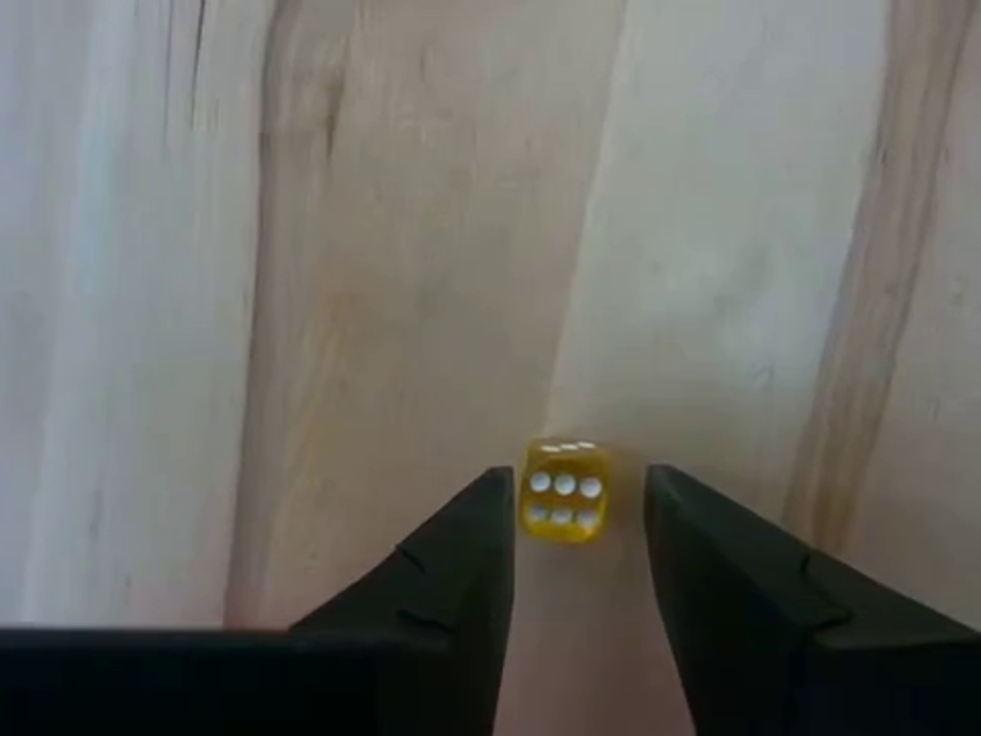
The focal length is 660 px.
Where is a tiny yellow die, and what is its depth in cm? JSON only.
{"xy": [565, 479], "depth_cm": 10.9}
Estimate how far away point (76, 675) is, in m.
0.035
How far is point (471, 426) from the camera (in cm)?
11.5
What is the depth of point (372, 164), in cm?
11.1
